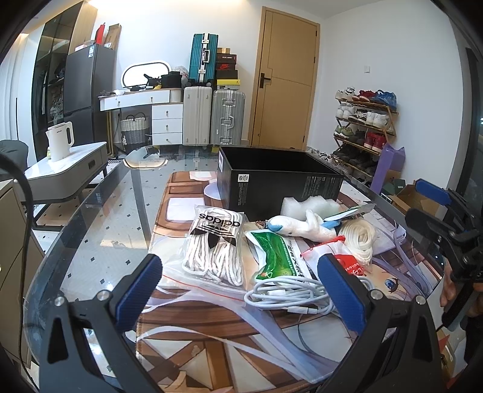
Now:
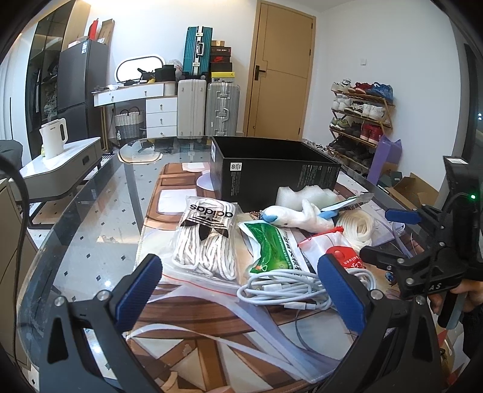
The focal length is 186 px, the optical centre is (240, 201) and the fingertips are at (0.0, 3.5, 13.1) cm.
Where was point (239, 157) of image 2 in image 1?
[247, 168]
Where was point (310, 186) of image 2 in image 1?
[314, 196]
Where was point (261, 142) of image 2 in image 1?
[267, 153]
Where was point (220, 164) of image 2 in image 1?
[228, 175]
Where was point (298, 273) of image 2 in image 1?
[301, 280]
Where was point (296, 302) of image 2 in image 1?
[299, 306]
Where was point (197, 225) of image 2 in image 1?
[206, 234]
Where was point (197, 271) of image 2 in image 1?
[206, 277]
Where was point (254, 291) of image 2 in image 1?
[259, 296]
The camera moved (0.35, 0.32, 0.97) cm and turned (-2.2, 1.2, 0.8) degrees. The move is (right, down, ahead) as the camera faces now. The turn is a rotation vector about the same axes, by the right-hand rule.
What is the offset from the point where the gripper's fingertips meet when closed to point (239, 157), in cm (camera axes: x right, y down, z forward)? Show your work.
Same point in image 1: (247, 168)
Lens distortion: small
Without the rotation = (247, 168) rotated by (2.2, -1.2, -0.8) degrees = (243, 161)
Shift in x = 243 − 239 = 4 px, too small to triangulate
Depth by eye ≈ 31.9 cm
Right of the camera ≈ -0.2 cm
Down from the camera ≈ -7.7 cm
From the fingertips = (right, down, depth) − fingertips = (-0.2, -7.7, 31.9) − (0.0, 3.5, 13.1) = (-0.2, -11.2, 18.8) cm
Between the fingers? no
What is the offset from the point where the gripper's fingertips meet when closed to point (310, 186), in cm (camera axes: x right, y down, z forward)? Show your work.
Same point in image 1: (314, 196)
Lens distortion: small
Without the rotation = (314, 196) rotated by (2.2, -1.2, -0.8) degrees = (310, 188)
Shift in y = 188 − 186 = 2 px, too small to triangulate
Depth by eye ≈ 24.6 cm
Right of the camera ≈ 9.7 cm
Down from the camera ≈ -2.1 cm
From the fingertips = (right, down, depth) − fingertips = (9.7, -2.1, 24.6) − (0.0, 3.5, 13.1) = (9.7, -5.6, 11.5) cm
Between the fingers? no
